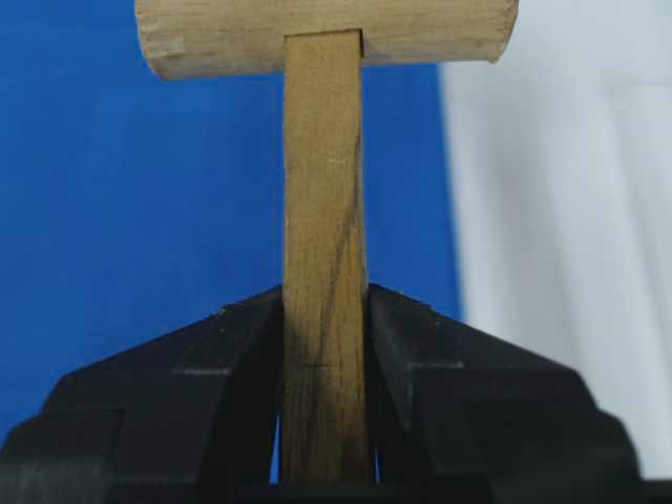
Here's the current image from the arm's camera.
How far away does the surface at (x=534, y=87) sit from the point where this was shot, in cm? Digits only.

35.9

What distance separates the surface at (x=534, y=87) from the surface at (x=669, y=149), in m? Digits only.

0.076

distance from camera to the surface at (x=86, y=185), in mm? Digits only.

342

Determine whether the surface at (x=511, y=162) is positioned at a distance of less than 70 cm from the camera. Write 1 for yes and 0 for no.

1

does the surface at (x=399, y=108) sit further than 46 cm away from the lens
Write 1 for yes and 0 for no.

0

